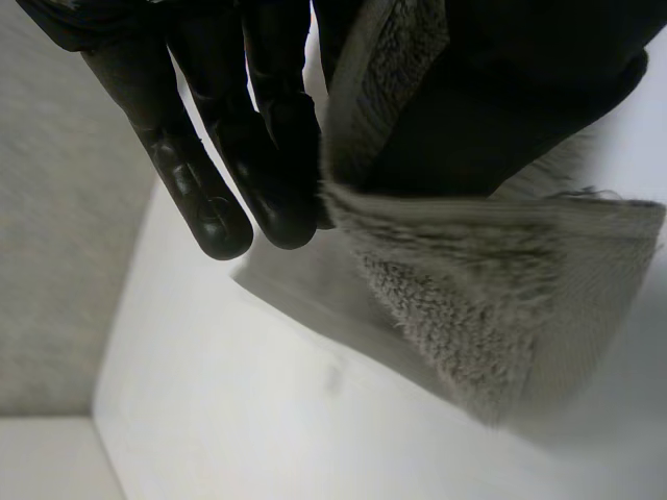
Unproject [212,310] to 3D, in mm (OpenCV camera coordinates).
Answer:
(-133, 63, 445)

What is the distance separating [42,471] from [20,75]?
1.809ft

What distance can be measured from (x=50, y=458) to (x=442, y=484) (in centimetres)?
58.2

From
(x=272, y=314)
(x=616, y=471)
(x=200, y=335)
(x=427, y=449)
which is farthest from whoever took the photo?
(x=200, y=335)

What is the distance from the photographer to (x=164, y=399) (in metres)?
0.48

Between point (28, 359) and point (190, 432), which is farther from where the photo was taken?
point (28, 359)

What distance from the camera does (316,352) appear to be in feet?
0.99

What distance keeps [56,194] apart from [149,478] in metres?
0.45

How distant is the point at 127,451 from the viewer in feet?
1.74

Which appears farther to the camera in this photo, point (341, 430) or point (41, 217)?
point (41, 217)

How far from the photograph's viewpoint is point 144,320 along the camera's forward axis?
1.979 ft

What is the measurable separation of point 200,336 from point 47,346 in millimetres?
378

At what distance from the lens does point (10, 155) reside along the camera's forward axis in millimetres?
595

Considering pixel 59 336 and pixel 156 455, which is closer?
pixel 156 455

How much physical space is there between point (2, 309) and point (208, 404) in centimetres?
43.6

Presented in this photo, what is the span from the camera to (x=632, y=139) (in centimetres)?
16.9

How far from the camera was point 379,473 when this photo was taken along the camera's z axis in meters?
0.23

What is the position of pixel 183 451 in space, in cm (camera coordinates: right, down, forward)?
(-15.4, 20.2, 41.4)

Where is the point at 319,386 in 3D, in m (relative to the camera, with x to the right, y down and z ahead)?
(-0.011, 0.095, 0.289)

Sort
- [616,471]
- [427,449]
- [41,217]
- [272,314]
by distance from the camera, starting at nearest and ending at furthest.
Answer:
[616,471] < [427,449] < [272,314] < [41,217]

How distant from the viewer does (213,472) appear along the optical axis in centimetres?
36.5

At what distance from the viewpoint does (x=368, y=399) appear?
253mm

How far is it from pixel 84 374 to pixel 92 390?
3.2cm
